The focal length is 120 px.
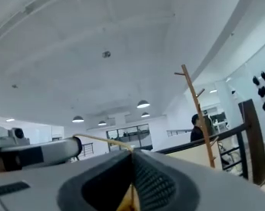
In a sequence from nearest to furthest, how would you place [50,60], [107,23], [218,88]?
[107,23] < [50,60] < [218,88]

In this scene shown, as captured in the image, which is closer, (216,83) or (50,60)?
(50,60)

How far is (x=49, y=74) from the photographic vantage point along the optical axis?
3.381 metres

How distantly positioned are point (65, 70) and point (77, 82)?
861mm

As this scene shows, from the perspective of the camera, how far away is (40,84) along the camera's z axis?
12.401 ft

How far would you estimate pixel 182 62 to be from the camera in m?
2.613

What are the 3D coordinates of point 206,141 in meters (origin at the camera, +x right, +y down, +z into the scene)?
(0.554, 0.289, 0.785)

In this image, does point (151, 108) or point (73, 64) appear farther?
point (151, 108)

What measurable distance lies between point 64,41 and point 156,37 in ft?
7.988

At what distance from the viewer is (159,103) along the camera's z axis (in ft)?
21.722

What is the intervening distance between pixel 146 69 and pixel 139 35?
1.668 meters

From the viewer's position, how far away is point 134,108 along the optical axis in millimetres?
6777

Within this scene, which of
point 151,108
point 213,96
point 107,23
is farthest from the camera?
point 151,108

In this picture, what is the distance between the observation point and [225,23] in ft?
3.092

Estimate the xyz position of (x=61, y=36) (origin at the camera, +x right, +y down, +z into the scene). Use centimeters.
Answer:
(-172.5, -162.9, 222.8)

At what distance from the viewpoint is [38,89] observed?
12.976ft

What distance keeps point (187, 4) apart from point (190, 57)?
1.059 m

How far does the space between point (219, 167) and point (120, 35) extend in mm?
3153

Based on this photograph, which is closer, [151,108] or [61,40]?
[61,40]

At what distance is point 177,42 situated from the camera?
8.292 ft

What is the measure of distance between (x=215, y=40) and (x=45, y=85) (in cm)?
539.8

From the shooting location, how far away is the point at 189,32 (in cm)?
183.2

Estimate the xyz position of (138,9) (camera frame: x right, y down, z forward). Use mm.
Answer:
(130, -2058, 1980)
